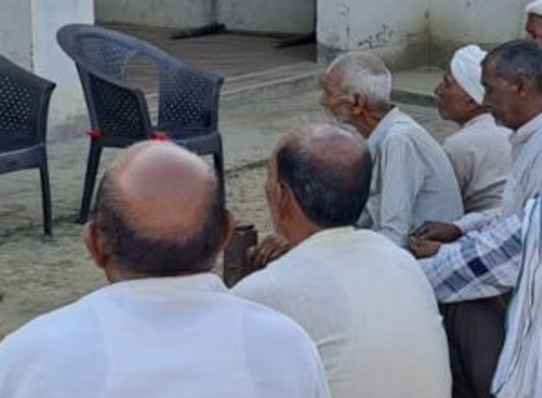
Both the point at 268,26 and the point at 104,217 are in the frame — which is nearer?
the point at 104,217

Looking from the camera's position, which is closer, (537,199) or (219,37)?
(537,199)

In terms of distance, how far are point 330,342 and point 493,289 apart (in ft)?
1.47

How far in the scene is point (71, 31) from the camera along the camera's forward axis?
242 inches

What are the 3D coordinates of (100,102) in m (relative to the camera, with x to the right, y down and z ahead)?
(-0.72, -0.41, 5.90)

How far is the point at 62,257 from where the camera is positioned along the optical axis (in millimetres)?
5566

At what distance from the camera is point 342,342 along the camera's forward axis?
2.37 m

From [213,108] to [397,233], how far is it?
2.33 meters

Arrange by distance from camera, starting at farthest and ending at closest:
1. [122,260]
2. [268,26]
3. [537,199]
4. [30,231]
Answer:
[268,26]
[30,231]
[537,199]
[122,260]

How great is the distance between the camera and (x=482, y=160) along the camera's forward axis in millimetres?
4153

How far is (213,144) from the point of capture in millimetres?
5953

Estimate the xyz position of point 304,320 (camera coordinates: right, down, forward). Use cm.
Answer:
(6, 20, 237)

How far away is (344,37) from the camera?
941 cm

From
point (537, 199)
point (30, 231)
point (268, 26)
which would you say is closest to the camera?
point (537, 199)

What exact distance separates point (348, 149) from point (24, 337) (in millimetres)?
783

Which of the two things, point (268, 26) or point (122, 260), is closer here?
point (122, 260)

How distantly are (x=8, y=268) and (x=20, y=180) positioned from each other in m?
1.34

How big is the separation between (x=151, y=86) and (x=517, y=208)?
510cm

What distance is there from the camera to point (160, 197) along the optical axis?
1.92m

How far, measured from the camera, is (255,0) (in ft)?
36.9

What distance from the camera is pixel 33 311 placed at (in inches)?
194

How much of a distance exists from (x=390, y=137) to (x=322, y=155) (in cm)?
141

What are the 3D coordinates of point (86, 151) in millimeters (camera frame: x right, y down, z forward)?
(-968, -248, 7338)
